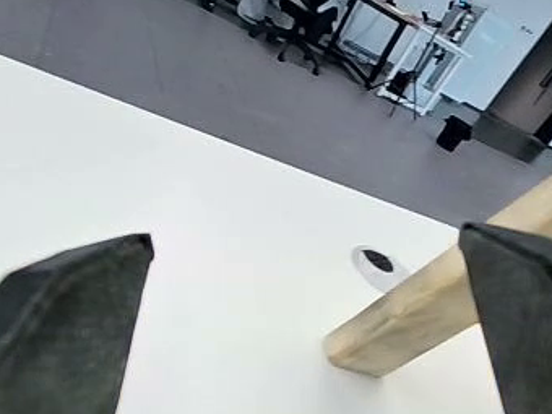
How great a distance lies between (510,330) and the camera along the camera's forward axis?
0.08m

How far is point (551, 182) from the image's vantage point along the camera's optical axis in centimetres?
18.6

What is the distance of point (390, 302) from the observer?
25.1 cm

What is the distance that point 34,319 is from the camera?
2.45 inches

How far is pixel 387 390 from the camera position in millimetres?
284

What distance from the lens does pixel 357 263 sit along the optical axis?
39.6 cm

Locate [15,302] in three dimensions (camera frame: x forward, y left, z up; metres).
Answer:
(0.065, 0.034, -0.013)

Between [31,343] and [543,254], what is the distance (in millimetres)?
71

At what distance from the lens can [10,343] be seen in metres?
0.06

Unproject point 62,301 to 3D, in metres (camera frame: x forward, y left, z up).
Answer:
(0.068, 0.030, -0.013)

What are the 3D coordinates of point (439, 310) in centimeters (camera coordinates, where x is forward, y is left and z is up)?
(23.6, -7.9, -5.1)

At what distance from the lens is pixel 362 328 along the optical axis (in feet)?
0.86

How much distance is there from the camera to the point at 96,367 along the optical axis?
7.7 centimetres
